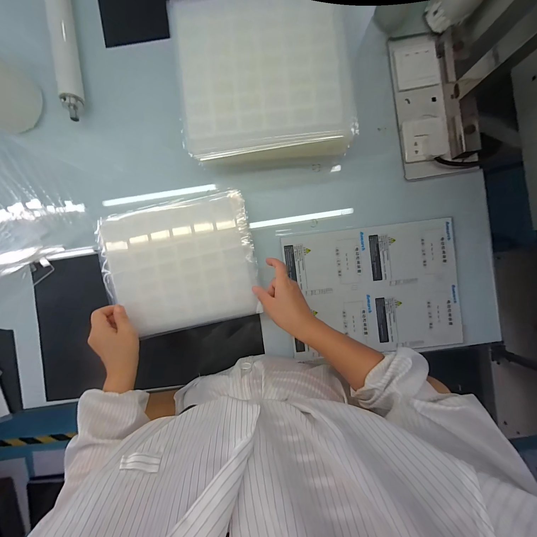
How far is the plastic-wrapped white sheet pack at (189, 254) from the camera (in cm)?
45.9
